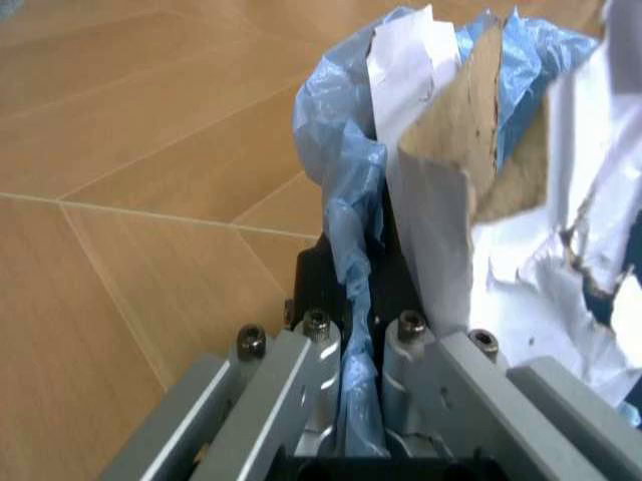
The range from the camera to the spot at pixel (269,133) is 20 inches.
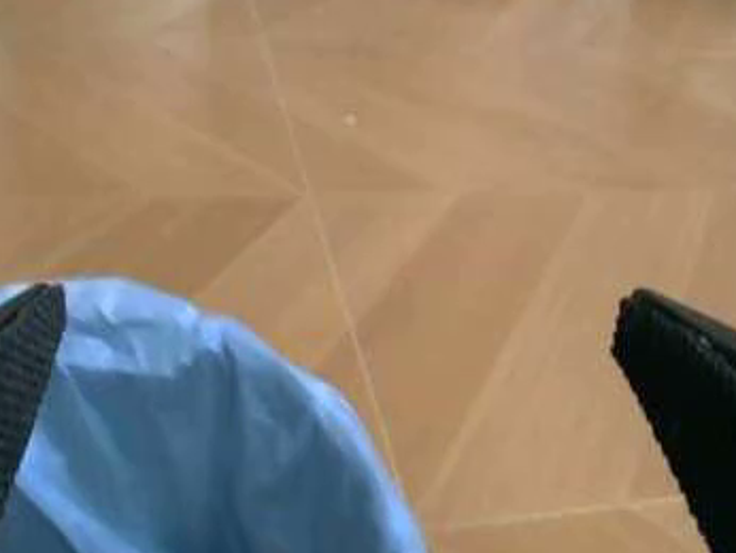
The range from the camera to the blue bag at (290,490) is 12 inches.
